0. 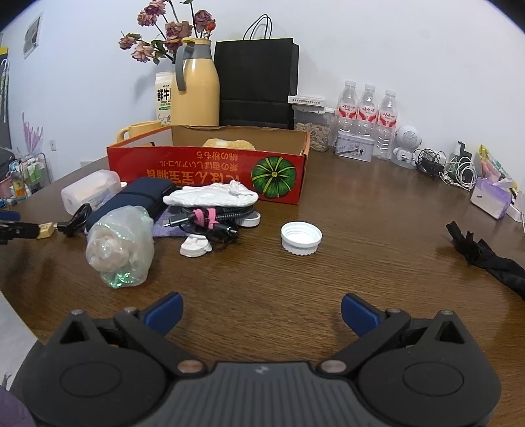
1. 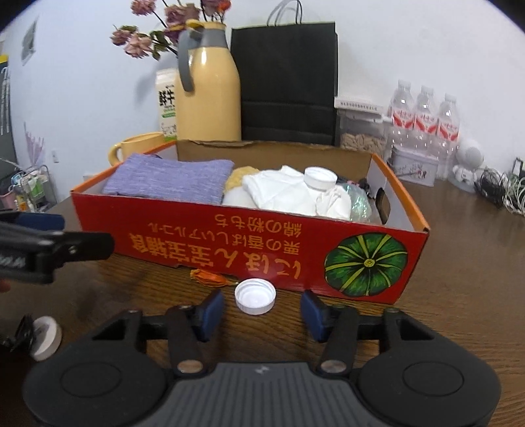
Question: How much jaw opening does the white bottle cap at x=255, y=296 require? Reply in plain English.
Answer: 30 millimeters wide.

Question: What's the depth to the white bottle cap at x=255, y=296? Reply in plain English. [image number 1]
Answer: About 174 millimeters.

